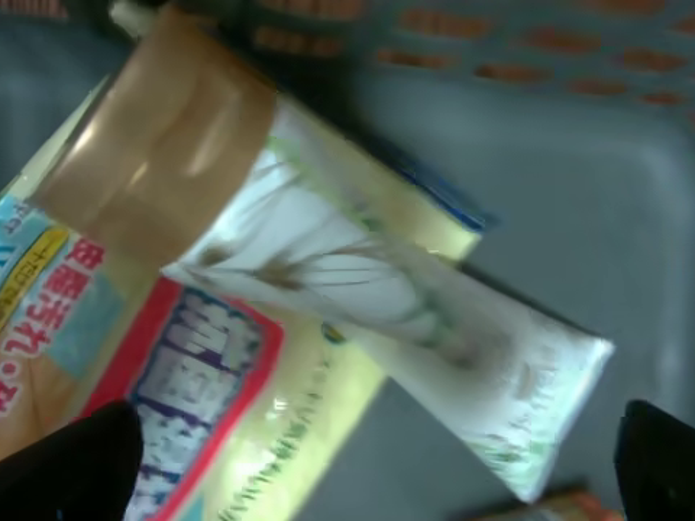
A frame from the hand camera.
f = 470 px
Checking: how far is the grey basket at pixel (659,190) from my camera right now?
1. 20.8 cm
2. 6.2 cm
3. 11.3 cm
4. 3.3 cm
1
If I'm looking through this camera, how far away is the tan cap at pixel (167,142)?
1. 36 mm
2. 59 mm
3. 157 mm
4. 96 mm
4
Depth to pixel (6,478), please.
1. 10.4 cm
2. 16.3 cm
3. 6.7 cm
3
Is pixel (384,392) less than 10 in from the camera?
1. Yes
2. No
1
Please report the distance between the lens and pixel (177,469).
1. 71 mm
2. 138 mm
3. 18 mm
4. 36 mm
2
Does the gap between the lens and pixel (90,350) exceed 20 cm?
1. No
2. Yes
1
